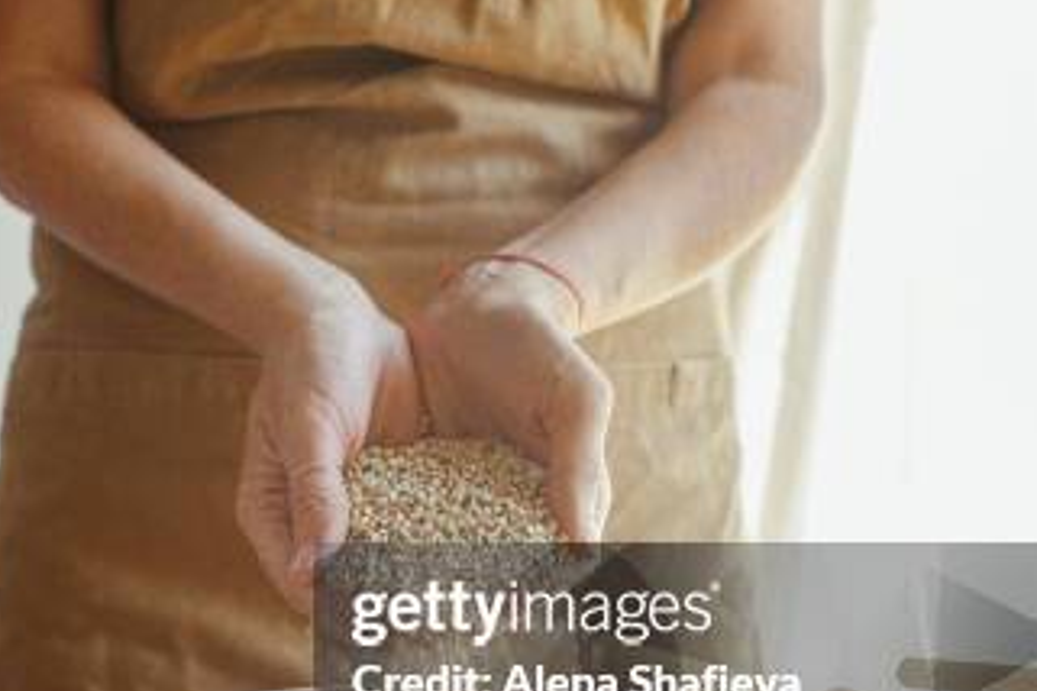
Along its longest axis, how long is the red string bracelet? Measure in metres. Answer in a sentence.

The longest side of the red string bracelet is approximately 0.06 m.

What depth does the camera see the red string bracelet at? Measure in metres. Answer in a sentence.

The red string bracelet has a depth from the camera of 1.52 m.

